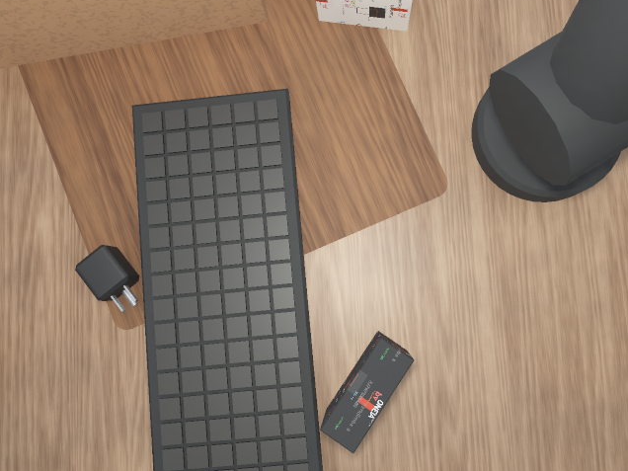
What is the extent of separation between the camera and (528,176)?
0.473 metres

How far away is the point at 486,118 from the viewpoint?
480 mm

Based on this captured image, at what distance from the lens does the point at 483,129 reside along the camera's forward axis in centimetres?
48.0

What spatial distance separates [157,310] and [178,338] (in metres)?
0.027

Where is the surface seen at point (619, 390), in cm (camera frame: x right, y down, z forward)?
(23.6, 12.0, 48.8)

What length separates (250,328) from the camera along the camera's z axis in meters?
0.500

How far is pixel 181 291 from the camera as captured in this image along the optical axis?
504 millimetres

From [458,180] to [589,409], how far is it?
20.5 cm

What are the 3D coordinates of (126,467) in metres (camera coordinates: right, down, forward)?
(-0.148, 0.184, 0.512)

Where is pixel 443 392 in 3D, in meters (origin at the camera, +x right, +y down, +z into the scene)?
(0.102, 0.123, 0.498)

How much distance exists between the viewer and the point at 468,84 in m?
0.518

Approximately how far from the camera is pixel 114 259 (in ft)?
1.634

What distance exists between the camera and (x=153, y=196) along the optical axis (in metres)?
0.512

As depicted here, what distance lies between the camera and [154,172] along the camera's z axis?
51.4cm

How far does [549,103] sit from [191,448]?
35.7 centimetres
